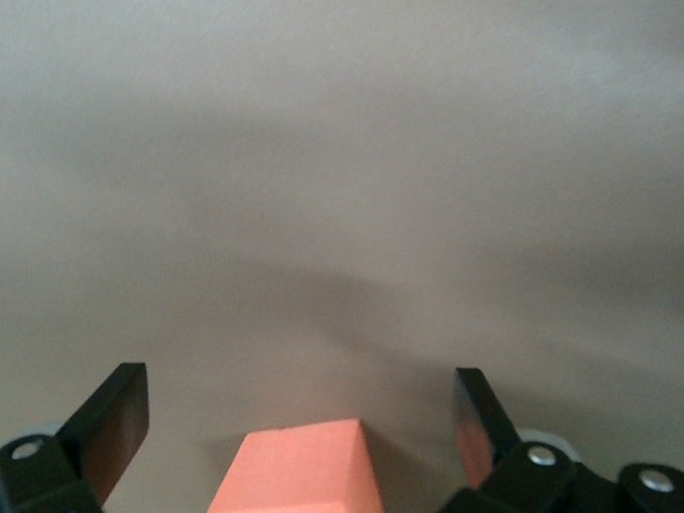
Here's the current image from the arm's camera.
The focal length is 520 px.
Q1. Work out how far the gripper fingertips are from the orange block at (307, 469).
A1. 3.6 inches

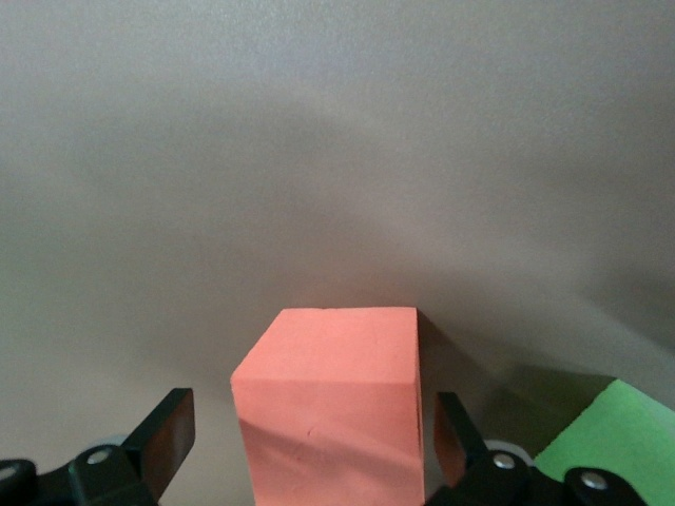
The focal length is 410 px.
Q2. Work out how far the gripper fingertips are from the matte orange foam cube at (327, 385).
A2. 1.8 inches

